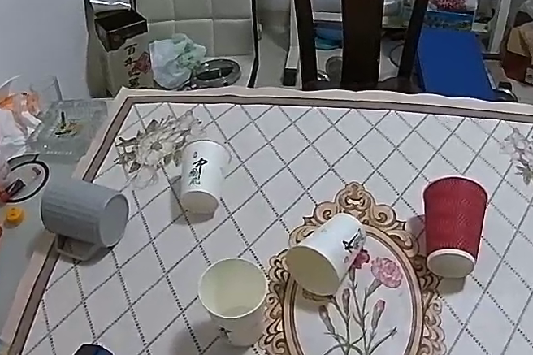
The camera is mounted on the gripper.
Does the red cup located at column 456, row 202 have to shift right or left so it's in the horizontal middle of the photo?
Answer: left
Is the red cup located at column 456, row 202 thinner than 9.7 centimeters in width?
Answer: yep
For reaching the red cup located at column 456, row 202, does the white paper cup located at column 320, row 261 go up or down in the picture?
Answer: up
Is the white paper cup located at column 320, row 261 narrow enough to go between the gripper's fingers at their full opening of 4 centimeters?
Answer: nope
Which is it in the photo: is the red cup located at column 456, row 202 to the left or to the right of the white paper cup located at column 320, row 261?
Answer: right
